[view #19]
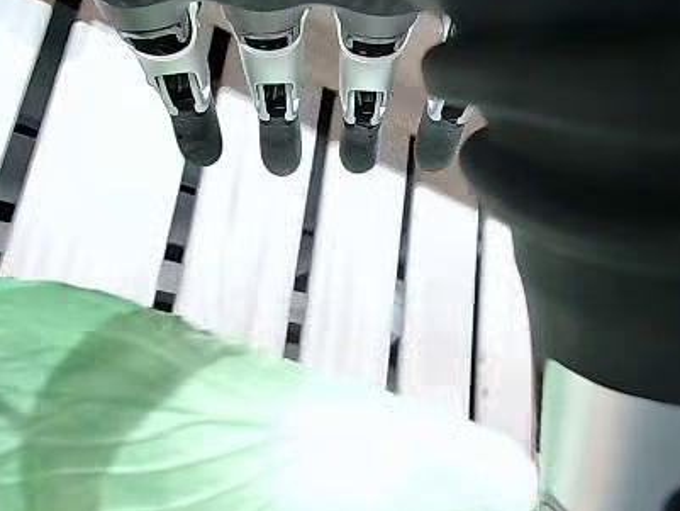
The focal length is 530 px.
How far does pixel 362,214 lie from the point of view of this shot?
14.4 in
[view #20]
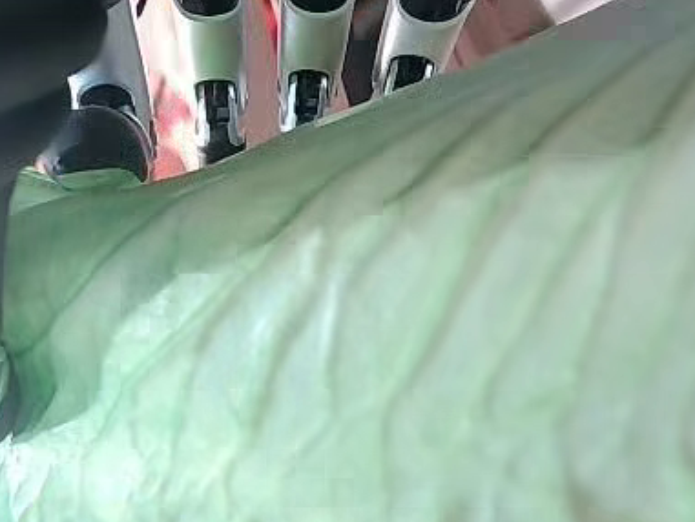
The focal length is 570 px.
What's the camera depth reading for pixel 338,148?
3.5 in
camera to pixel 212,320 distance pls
3.4 in
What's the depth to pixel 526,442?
3.3 in
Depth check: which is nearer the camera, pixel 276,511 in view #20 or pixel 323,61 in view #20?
Pixel 276,511 in view #20
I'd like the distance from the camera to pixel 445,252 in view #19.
16.0 in
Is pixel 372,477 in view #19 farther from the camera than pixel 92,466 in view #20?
Yes
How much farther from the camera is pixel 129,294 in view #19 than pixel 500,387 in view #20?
7.2 in
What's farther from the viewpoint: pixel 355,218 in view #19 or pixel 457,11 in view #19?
Pixel 355,218 in view #19
